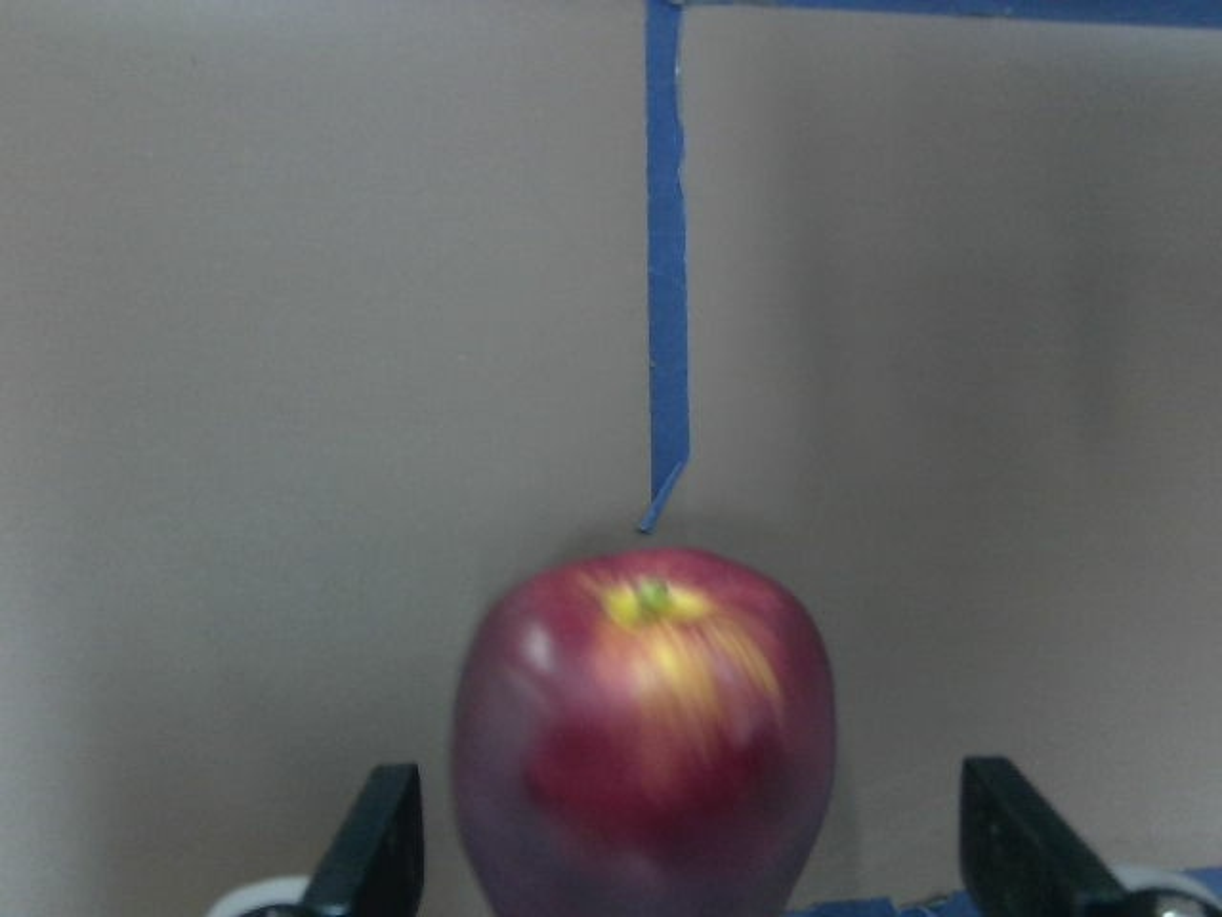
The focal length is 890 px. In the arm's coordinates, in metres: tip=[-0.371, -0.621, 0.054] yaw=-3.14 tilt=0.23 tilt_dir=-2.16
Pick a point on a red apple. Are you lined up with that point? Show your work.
Red apple: at (646, 721)
Where the gripper would land: (664, 751)
Gap right in the picture ≈ -0.003 m
Gap up in the picture ≈ 0.006 m
Picture right, in the arm's axes = (cos(yaw), sin(yaw)) = (cos(-3.14), sin(-3.14)) = (-1.000, -0.002)
Picture up, in the arm's axes = (-sin(yaw), cos(yaw)) = (0.002, -1.000)
Move = gap right × picture right + gap up × picture up = -0.003 × (-1.000, -0.002) + 0.006 × (0.002, -1.000) = (0.003, -0.006) m
Target = tip + move = (-0.371, -0.621) + (0.003, -0.006) = (-0.368, -0.627) m
Distance to move = √(0.003² + (-0.006)²) = 0.007 m
Lined up (within 0.02 m)? 0.007 < 0.02, so yes
